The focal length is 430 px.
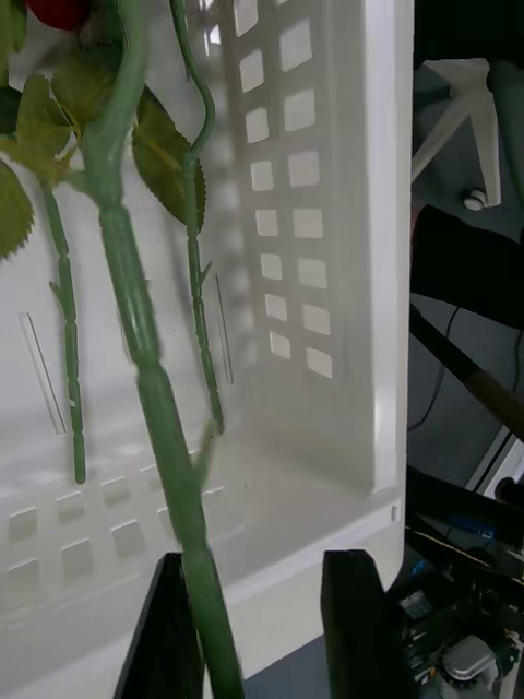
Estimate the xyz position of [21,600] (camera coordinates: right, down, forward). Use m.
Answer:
(-0.107, 0.113, 0.193)

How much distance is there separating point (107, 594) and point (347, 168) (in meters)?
0.216

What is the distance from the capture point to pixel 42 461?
248 millimetres

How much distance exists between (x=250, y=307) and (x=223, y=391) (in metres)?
0.059

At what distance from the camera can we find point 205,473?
26.4cm

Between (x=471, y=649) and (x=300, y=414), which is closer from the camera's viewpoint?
(x=300, y=414)

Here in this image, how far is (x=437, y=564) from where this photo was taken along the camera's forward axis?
56.2 cm

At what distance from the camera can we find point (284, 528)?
0.721 feet

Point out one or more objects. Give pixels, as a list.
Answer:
- rose stem (143, 329)

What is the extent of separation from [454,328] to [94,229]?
1.497 m

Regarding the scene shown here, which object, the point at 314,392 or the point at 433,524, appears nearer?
the point at 314,392

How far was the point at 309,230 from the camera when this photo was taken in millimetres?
214

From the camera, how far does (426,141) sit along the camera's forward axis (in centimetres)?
107.1

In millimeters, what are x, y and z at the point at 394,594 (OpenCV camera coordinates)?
(559, 987, 1721)

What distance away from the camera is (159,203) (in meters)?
0.239

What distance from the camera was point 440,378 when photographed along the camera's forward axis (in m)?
1.525

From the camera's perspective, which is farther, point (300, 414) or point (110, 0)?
point (300, 414)

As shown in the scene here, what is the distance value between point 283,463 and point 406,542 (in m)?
0.439
